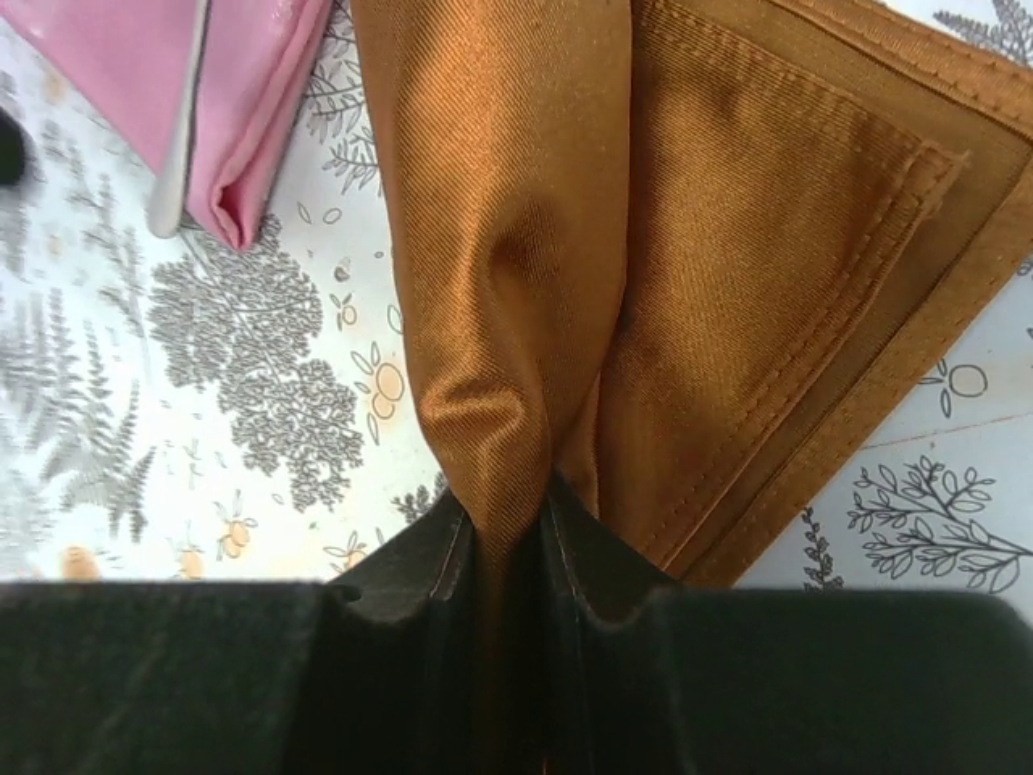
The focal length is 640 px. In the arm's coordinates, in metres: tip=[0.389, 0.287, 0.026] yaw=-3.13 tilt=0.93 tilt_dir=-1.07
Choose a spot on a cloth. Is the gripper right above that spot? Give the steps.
Cloth: at (123, 57)
Where the gripper would land: (536, 468)
Offset right in the picture ≈ -0.161 m
Offset up in the picture ≈ 0.132 m
Picture right, in the arm's axes = (cos(yaw), sin(yaw)) = (cos(-3.13), sin(-3.13)) = (-1.000, -0.012)
Picture up, in the arm's axes = (-sin(yaw), cos(yaw)) = (0.012, -1.000)
Move = offset right × picture right + offset up × picture up = -0.161 × (-1.000, -0.012) + 0.132 × (0.012, -1.000) = (0.163, -0.130) m
New position = tip + move = (0.389, 0.287) + (0.163, -0.130) = (0.552, 0.157) m
Distance to move = √(0.163² + (-0.130)²) = 0.208 m
Lined up (within 0.02 m)? 0.208 ≥ 0.02, so no
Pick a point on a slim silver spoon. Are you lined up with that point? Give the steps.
Slim silver spoon: at (167, 202)
Where the gripper would land: (536, 468)
Offset right in the picture ≈ -0.141 m
Offset up in the picture ≈ 0.080 m
Picture right, in the arm's axes = (cos(yaw), sin(yaw)) = (cos(-3.13), sin(-3.13)) = (-1.000, -0.012)
Picture up, in the arm's axes = (-sin(yaw), cos(yaw)) = (0.012, -1.000)
Move = offset right × picture right + offset up × picture up = -0.141 × (-1.000, -0.012) + 0.080 × (0.012, -1.000) = (0.142, -0.078) m
New position = tip + move = (0.389, 0.287) + (0.142, -0.078) = (0.531, 0.209) m
Distance to move = √(0.142² + (-0.078)²) = 0.162 m
Lined up (within 0.02 m)? 0.162 ≥ 0.02, so no
